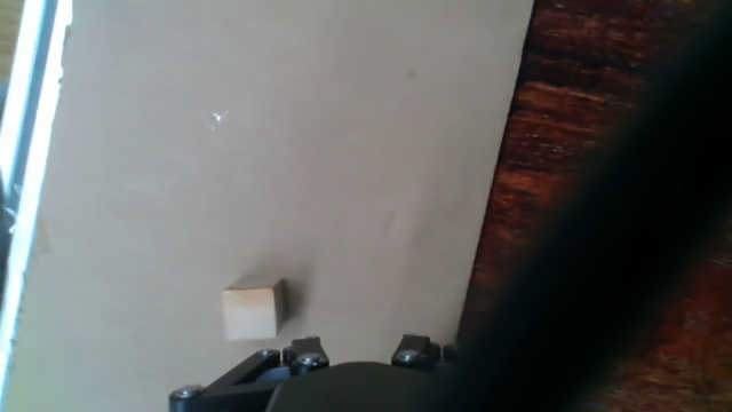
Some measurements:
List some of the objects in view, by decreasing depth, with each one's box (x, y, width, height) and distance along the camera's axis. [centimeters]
cardboard sheet: [8, 0, 524, 412], 33.7 cm
wooden cube: [223, 278, 62, 63], 31.4 cm

